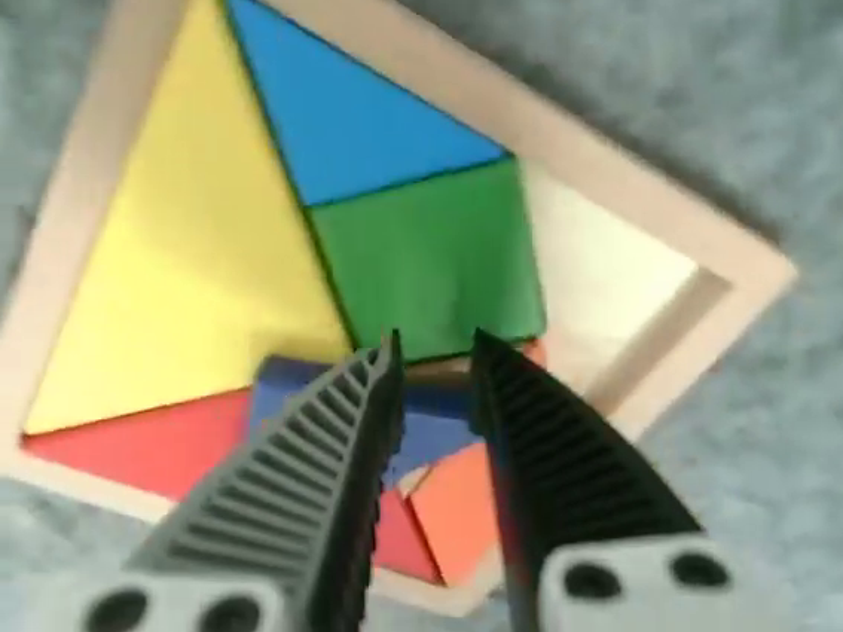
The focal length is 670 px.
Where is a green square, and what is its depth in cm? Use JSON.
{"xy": [431, 258], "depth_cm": 12.6}
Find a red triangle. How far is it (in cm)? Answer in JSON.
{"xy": [156, 451], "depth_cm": 14.9}
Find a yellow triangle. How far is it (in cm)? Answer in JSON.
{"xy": [202, 283], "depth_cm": 12.8}
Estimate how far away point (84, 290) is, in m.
0.128
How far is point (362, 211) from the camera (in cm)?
12.1
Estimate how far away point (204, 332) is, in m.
0.134
